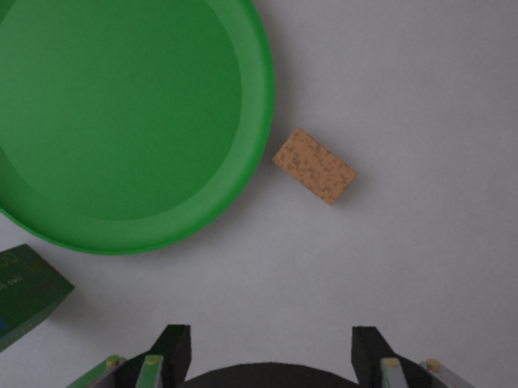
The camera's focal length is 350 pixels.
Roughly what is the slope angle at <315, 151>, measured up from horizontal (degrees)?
0
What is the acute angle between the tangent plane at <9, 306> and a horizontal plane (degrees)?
90
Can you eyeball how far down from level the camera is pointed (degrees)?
84
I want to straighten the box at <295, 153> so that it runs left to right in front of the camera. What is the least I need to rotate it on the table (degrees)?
38
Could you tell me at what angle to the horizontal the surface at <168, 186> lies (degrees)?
0
